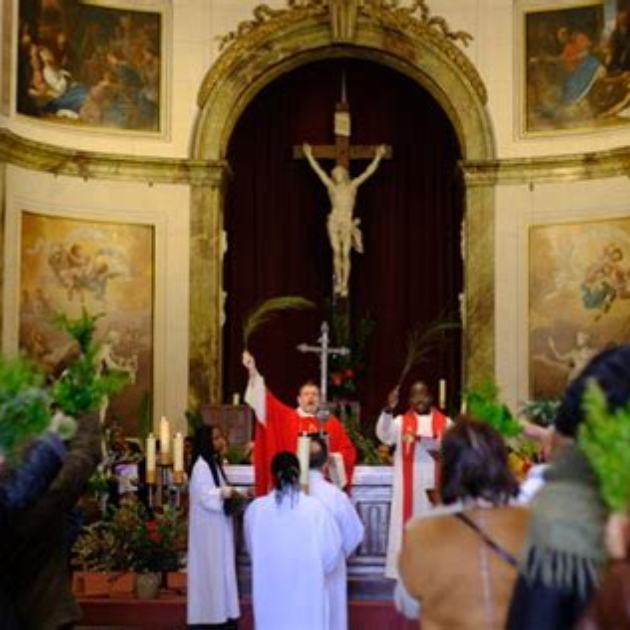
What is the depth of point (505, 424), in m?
5.479
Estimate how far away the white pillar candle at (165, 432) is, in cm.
1256.6
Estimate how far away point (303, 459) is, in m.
8.969
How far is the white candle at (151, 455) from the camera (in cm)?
1257.4
